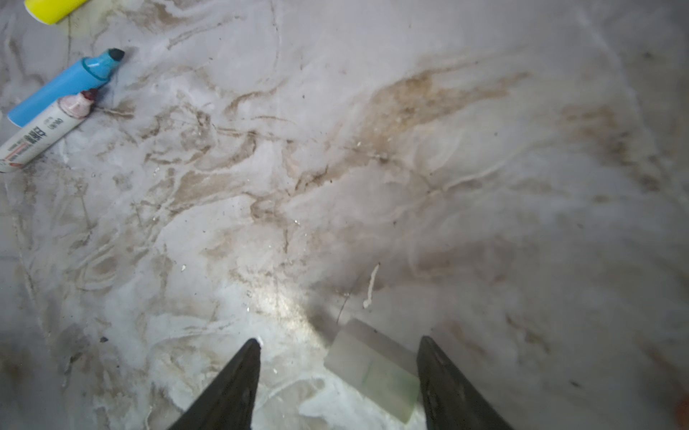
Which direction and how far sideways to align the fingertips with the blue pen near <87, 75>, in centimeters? 15.8 to the left
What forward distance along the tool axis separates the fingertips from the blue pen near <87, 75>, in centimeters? 11.4
